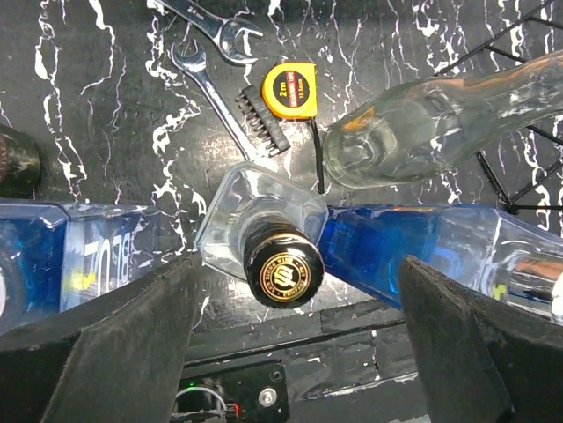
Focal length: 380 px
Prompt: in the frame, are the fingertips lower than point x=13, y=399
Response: no

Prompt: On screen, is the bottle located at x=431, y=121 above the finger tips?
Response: yes

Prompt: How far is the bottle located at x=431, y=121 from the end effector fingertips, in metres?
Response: 0.158

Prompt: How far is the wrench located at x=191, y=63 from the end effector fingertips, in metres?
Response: 0.318

